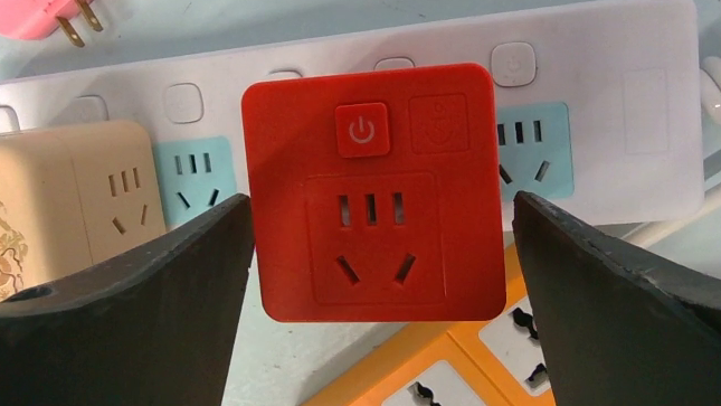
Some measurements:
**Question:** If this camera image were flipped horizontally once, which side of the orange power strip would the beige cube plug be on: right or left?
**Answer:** right

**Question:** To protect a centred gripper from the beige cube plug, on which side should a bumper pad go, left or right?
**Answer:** left

